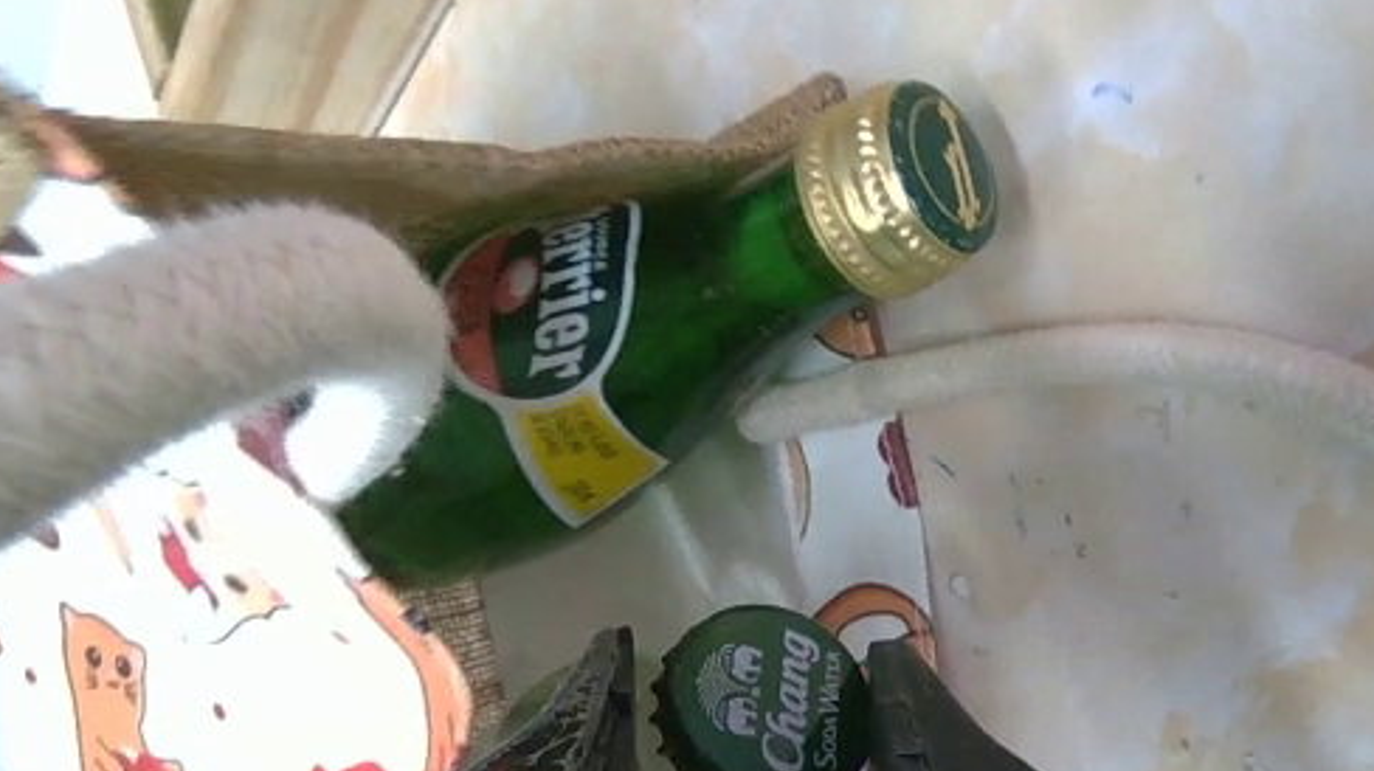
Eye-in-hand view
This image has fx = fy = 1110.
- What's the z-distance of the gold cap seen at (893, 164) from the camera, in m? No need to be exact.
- It's roughly 0.14 metres from the lens.
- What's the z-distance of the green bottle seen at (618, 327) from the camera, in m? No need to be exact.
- It's roughly 0.17 metres from the lens.
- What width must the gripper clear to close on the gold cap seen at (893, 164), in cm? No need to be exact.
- Something like 3 centimetres.
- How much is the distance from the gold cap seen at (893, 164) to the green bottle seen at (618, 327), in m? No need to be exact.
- Straight line: 0.05 metres.
